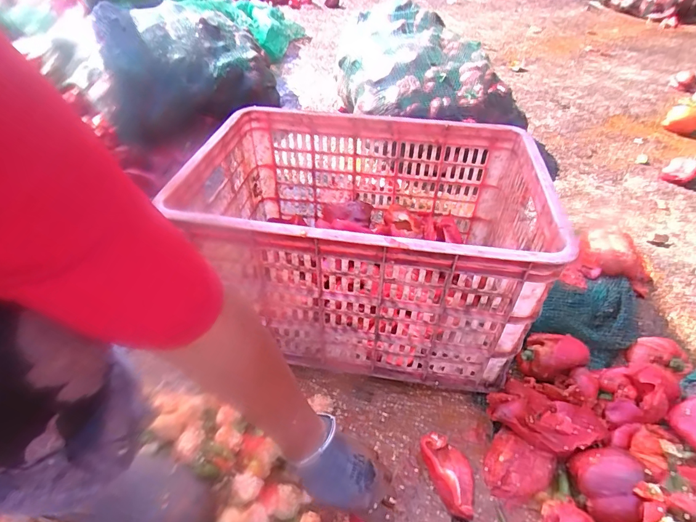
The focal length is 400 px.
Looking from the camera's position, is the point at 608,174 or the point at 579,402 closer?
the point at 579,402

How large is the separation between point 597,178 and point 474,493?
0.95 metres

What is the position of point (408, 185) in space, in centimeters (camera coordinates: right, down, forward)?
(12.2, -15.3, 80.6)

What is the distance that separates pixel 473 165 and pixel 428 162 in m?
0.08

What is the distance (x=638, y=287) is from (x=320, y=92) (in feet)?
3.91

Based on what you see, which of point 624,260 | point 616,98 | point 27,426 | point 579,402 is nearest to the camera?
point 27,426

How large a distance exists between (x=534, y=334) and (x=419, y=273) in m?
0.31

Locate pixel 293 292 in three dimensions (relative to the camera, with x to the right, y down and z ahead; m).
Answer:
(-0.076, 0.043, 0.554)

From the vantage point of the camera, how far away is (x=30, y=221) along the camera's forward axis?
17.8cm

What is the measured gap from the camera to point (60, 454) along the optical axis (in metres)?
0.27

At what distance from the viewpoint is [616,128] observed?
1.31 m

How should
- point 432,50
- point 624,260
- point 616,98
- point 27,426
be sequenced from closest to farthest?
1. point 27,426
2. point 624,260
3. point 432,50
4. point 616,98

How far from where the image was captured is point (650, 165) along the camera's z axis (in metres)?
1.15

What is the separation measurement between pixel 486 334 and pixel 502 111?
30.63 inches

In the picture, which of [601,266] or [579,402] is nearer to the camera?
[579,402]

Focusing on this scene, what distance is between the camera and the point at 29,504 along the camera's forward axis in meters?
0.28

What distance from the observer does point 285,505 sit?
1.646 ft

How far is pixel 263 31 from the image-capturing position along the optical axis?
1.75 metres

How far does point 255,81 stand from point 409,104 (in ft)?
1.82

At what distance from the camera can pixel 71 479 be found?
11.20 inches

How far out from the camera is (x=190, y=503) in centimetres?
48.8

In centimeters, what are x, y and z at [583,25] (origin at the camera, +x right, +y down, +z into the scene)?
(122.2, -122.2, 206.1)

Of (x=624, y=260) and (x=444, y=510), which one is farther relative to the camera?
(x=624, y=260)
